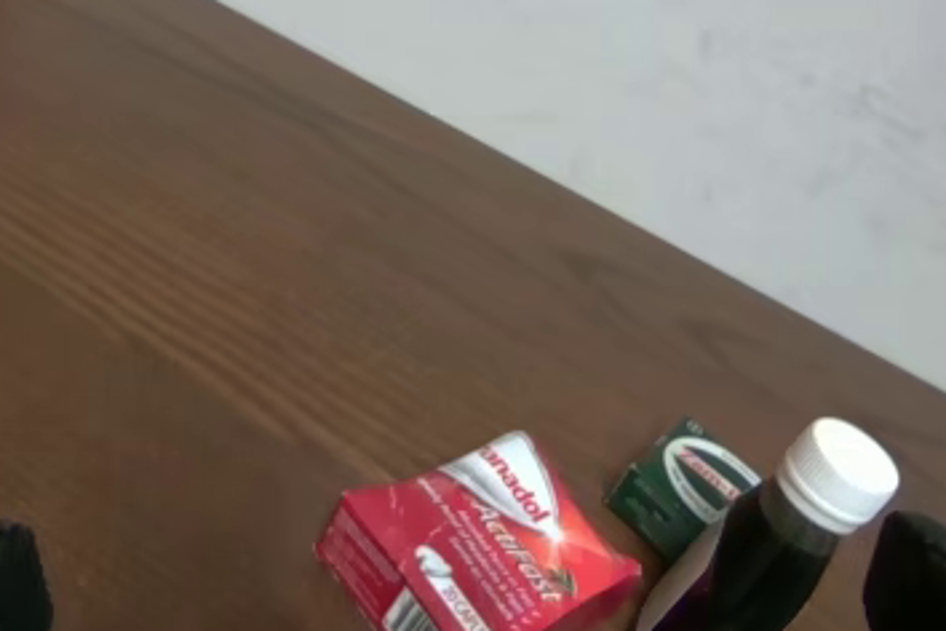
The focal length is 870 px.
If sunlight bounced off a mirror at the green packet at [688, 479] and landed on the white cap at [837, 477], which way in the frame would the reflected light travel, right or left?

right

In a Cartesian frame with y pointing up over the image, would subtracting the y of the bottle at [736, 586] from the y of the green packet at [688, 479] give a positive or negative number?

positive

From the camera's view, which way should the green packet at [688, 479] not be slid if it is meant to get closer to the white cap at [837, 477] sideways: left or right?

left

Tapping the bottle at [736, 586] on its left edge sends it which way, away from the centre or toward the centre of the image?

away from the centre

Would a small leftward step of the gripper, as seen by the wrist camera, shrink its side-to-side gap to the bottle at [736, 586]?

no

